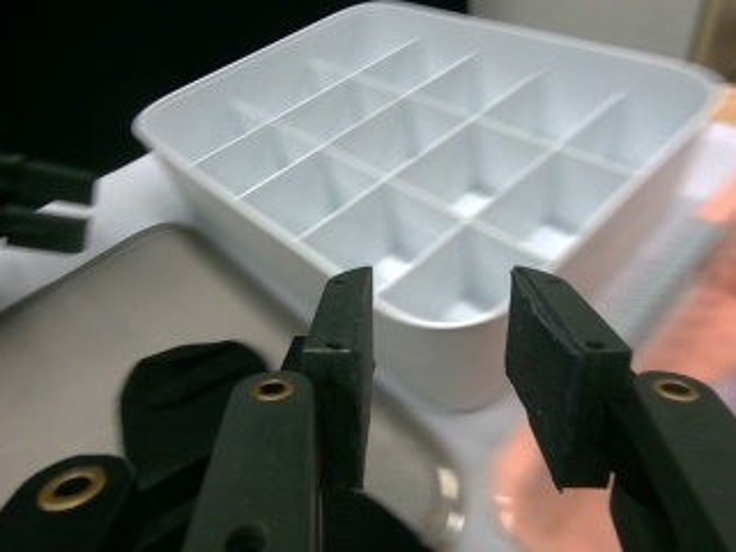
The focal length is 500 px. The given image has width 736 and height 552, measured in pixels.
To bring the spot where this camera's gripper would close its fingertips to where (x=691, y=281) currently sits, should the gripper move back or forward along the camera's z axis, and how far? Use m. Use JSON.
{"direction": "forward", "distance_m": 0.073}

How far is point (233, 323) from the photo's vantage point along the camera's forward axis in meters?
0.308

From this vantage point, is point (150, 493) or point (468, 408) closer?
point (150, 493)

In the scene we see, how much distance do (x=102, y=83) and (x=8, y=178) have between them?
76.5 cm

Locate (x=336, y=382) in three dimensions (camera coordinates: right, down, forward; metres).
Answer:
(-0.004, 0.016, 0.075)

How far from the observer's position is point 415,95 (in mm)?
359

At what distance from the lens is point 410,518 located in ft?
0.686

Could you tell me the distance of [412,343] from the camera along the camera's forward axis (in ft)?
0.660

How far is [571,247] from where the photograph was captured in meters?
0.195

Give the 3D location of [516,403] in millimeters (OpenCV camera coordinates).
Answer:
(72, 62, 237)

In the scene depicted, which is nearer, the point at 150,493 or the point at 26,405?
the point at 150,493

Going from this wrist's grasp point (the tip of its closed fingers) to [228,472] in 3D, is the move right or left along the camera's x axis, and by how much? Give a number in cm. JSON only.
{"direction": "left", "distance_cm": 3.1}

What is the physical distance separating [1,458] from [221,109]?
270mm

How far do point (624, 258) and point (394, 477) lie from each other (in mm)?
171

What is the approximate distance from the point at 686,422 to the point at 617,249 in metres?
0.211

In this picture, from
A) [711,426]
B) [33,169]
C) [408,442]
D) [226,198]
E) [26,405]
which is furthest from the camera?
[33,169]

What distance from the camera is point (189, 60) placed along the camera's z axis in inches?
41.31

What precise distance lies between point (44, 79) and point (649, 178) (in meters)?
1.030

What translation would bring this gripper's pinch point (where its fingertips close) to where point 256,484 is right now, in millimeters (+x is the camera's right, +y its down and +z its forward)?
(-28, 16, -58)

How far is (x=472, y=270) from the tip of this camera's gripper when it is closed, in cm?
16.1

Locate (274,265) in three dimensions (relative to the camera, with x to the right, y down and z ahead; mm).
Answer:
(-52, -6, 287)

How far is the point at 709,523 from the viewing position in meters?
0.046

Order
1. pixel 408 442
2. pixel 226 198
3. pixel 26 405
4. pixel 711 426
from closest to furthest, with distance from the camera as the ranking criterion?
pixel 711 426 < pixel 408 442 < pixel 226 198 < pixel 26 405

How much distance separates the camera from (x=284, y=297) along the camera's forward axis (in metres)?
0.314

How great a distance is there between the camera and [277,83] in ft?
1.376

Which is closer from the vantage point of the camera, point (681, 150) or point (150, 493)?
point (150, 493)

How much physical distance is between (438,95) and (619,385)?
34.1 cm
